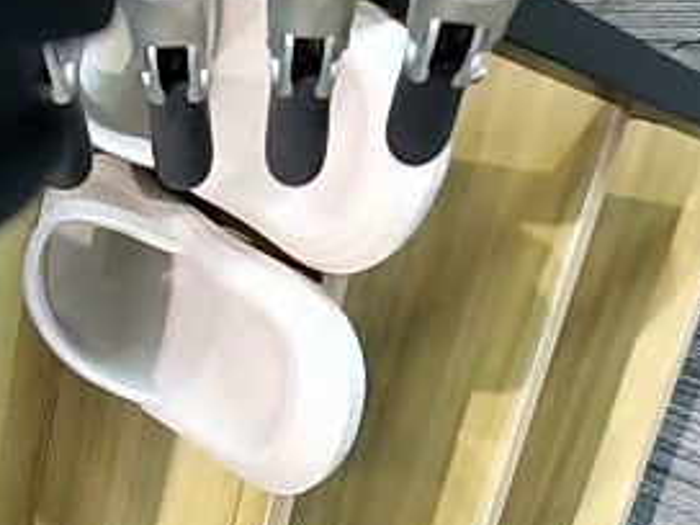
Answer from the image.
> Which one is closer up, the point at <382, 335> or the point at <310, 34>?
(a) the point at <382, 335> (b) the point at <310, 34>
(b) the point at <310, 34>
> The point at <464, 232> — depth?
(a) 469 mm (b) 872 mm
(a) 469 mm
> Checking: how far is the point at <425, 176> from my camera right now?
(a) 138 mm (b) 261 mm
(b) 261 mm
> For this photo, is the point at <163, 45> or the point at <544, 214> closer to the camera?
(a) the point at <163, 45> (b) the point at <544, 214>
(a) the point at <163, 45>
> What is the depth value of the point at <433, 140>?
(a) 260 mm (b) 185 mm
(b) 185 mm
